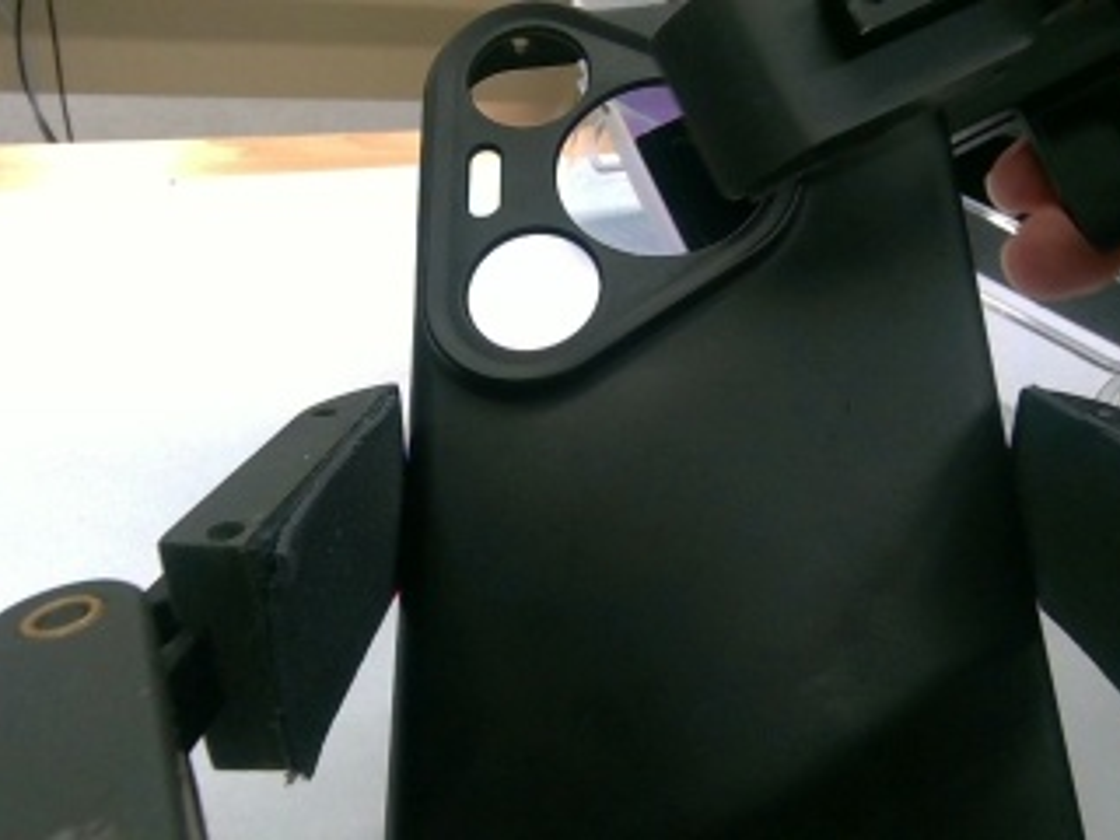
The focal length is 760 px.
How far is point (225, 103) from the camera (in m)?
1.446
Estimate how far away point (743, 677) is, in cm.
8.3
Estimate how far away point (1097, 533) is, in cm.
7.7
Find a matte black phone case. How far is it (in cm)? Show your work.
Position in the image: (722, 649)
Edge pixels: (414, 423), (999, 423)
Apparent span = 999 − 414 = 585 px
Actual span ≈ 7.0 cm
Depth = focal length × actual span ÷ apparent span = 760 × 7.0 ÷ 585 = 9.1 cm
